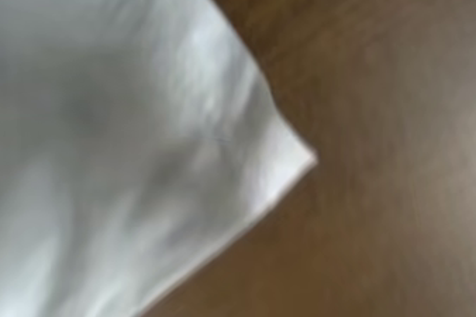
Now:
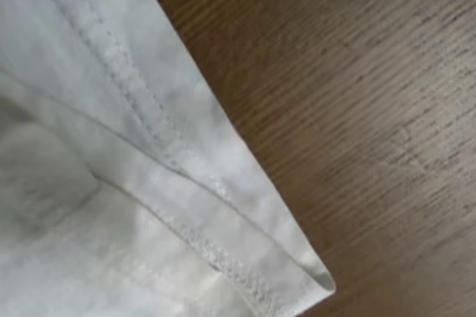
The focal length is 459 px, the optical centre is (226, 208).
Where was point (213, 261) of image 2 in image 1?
moved
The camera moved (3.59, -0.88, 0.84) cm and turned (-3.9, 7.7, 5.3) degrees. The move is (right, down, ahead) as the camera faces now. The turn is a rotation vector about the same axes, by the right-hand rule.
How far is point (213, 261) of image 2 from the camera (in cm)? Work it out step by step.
In image 1: it moved, so can't triangulate
Depth by eye ≈ 14.9 cm
